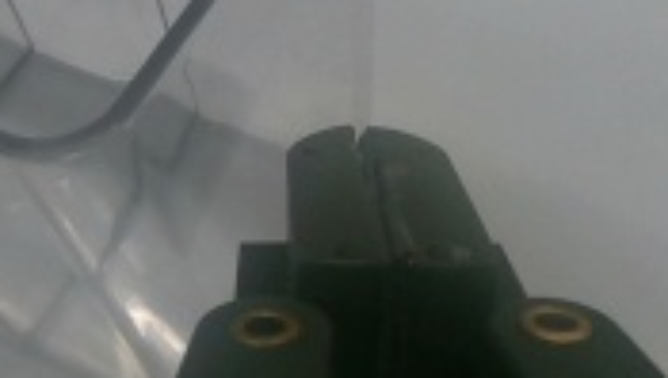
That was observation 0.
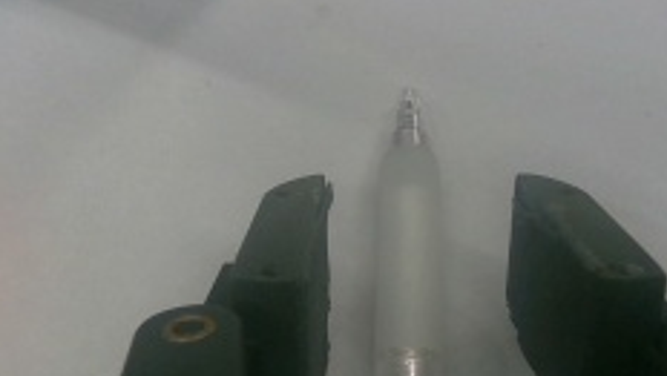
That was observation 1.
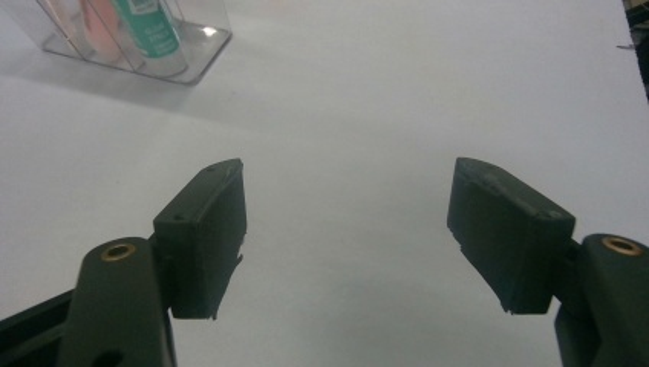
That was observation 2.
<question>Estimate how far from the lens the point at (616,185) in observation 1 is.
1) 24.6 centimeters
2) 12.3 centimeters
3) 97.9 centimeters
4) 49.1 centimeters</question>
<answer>2)</answer>
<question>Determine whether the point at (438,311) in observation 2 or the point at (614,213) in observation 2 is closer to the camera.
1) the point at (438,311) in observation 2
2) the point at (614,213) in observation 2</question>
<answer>1)</answer>
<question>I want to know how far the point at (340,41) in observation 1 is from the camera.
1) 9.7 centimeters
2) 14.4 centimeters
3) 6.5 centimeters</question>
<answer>2)</answer>
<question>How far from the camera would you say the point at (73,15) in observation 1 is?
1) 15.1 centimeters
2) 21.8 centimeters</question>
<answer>1)</answer>
